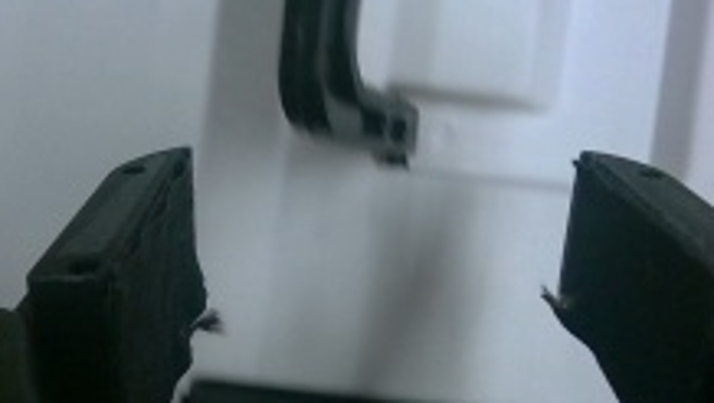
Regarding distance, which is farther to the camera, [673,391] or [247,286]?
[247,286]

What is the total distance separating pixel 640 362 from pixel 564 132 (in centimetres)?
7.0

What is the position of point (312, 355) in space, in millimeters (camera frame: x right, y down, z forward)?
(-9, 31, 144)

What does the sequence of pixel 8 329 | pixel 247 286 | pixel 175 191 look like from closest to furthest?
pixel 8 329, pixel 175 191, pixel 247 286

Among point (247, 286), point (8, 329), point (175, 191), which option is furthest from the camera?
point (247, 286)

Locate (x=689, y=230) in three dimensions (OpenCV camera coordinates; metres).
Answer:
(0.037, 0.003, 0.082)

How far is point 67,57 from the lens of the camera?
137 millimetres

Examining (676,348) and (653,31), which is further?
(653,31)

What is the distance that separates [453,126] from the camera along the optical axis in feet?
0.478

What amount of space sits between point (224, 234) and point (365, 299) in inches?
1.24

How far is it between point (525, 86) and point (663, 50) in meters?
0.033

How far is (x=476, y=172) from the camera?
14.7cm

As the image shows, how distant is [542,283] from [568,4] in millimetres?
58

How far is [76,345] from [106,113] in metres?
0.078

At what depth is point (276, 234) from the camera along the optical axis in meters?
0.142

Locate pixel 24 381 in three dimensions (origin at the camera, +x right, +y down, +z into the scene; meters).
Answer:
(-0.030, 0.016, 0.062)

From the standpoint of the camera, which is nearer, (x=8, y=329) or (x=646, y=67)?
(x=8, y=329)

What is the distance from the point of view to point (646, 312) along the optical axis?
0.287ft

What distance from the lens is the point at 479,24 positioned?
144 millimetres

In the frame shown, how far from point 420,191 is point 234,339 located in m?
0.048

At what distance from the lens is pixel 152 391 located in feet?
0.272

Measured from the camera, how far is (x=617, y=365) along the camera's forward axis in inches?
3.71

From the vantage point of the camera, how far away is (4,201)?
0.440ft
